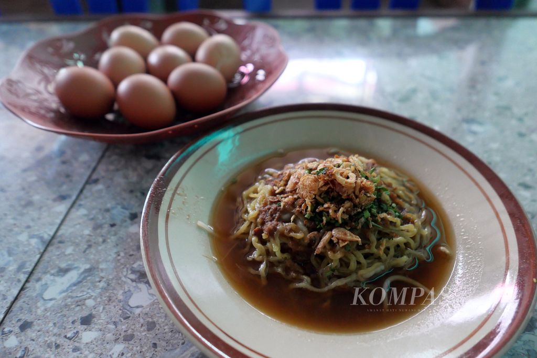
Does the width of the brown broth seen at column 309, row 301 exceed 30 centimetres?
no
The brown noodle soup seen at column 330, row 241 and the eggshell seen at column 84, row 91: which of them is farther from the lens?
eggshell
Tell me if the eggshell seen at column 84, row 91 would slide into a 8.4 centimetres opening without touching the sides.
yes
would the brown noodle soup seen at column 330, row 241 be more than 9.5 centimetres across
yes
